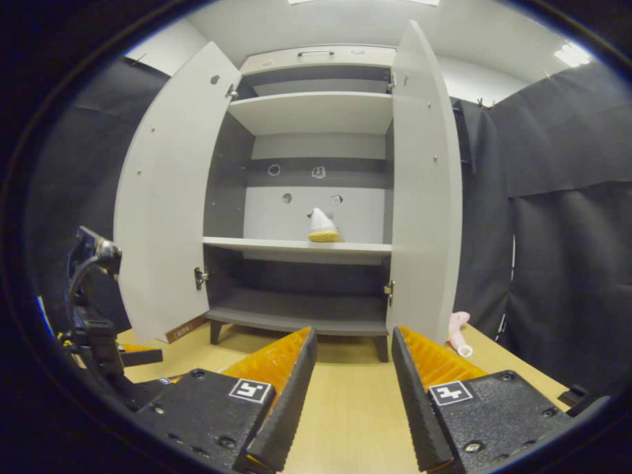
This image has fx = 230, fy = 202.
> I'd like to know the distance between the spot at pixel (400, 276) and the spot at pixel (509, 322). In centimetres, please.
approx. 106.5 centimetres
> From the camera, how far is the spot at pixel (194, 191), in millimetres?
approx. 458 millimetres
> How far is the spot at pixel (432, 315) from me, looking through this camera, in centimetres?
approx. 21.0 centimetres
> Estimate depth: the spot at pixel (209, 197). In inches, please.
approx. 20.9 inches
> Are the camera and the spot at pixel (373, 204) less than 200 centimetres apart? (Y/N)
Y
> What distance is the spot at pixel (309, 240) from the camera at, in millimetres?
approx. 477 millimetres
